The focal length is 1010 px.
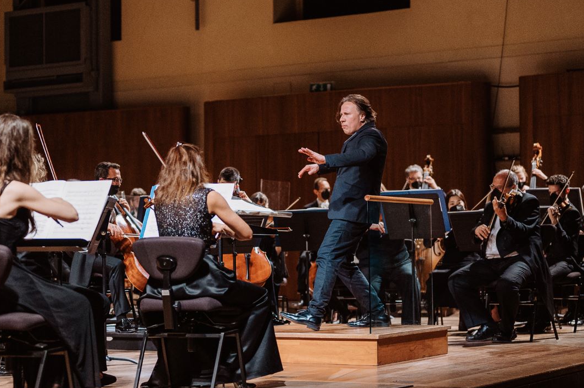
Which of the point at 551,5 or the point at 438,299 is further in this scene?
the point at 551,5

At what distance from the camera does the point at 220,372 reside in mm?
4677

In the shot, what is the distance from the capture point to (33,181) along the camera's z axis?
4.04 m

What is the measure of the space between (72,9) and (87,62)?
688 mm

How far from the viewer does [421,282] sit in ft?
28.3

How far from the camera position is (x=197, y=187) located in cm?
464

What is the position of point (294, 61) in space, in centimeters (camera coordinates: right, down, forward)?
(3, -155, 1178)

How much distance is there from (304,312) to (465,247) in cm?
151

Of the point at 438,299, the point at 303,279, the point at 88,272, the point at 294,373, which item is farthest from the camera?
the point at 303,279

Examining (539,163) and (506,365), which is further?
(539,163)

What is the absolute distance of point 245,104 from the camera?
1185 cm

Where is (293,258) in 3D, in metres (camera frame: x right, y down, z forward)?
(0.01, 0.73, 11.48)

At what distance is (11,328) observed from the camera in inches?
142

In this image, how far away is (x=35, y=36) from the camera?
12734 mm

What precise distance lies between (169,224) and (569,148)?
21.8ft

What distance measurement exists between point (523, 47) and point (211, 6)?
379 centimetres

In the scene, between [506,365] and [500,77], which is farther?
[500,77]

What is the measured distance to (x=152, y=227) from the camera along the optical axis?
5.28 meters

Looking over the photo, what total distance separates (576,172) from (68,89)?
6234 millimetres

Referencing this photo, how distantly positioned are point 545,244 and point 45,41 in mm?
7852

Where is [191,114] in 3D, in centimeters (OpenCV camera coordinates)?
(-124, -99, 1244)

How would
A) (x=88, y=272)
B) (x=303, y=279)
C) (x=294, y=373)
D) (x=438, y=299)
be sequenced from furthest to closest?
1. (x=303, y=279)
2. (x=438, y=299)
3. (x=88, y=272)
4. (x=294, y=373)

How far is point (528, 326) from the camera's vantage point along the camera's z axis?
7.10 m
